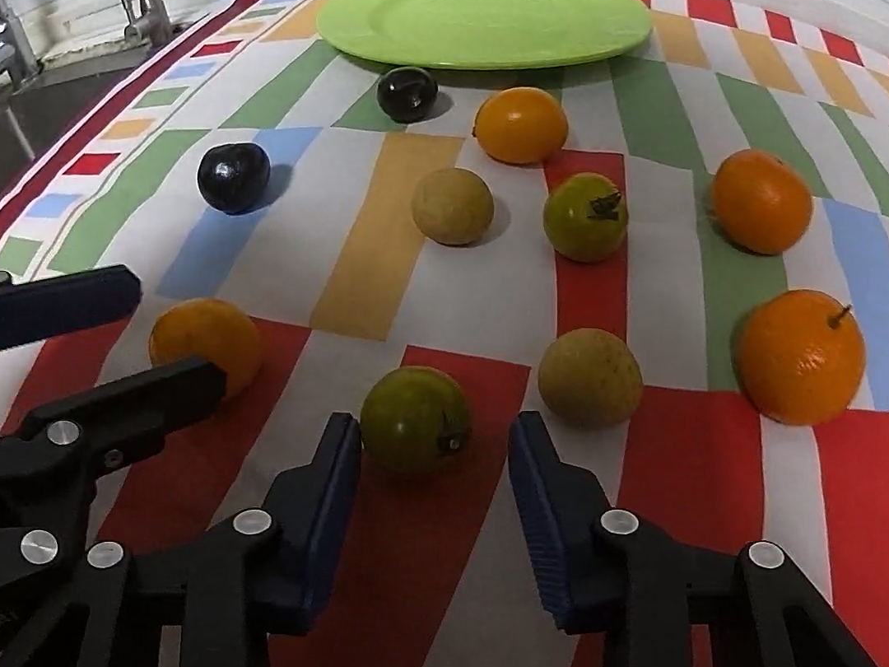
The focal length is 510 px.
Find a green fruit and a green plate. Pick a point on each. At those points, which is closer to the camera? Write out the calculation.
Green fruit: pixel (416, 421), depth: about 11.2 cm
Green plate: pixel (483, 13), depth: about 31.1 cm
Comparison: 11.2 < 31.1
Answer: green fruit
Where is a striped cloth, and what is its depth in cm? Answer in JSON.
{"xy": [864, 252], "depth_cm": 16.1}
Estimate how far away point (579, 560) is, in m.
0.07
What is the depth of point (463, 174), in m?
0.17
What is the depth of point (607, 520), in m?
0.08
